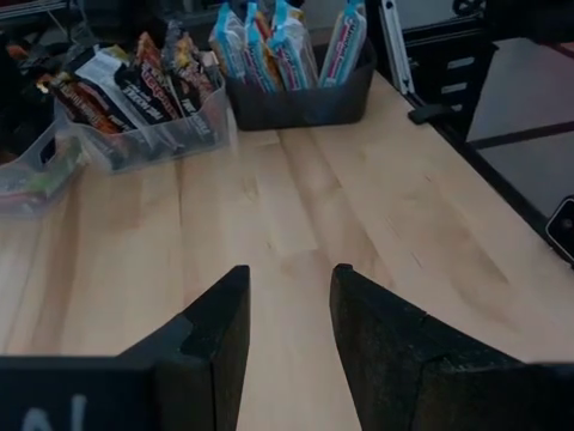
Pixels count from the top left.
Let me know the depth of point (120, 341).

roughly 31.8 centimetres

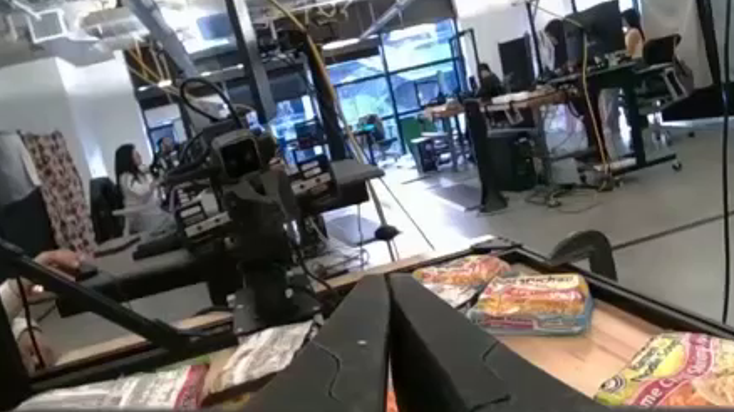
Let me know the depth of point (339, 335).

roughly 7.8 centimetres

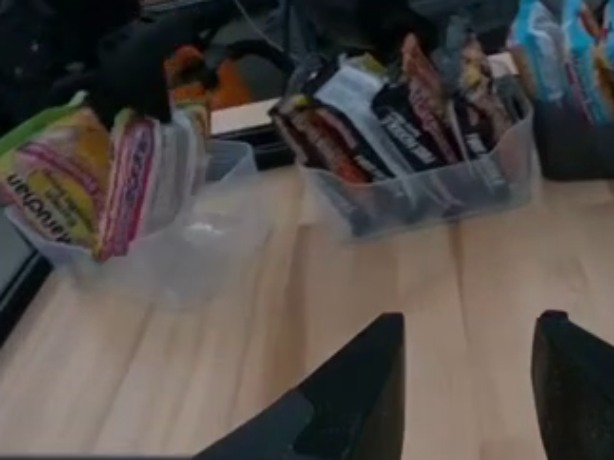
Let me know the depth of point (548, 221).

roughly 47.8 centimetres

